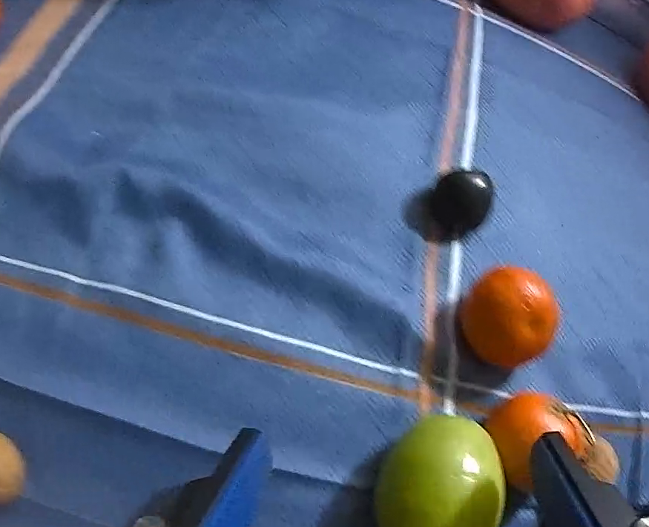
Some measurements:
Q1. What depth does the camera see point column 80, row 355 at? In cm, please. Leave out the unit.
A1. 13.7

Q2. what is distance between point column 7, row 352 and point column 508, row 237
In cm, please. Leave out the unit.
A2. 20.4

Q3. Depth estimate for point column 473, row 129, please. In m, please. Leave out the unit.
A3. 0.202

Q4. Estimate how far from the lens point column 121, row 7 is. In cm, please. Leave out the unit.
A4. 19.8

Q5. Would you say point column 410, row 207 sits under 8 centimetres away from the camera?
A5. no

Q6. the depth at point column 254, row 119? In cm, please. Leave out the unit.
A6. 18.3

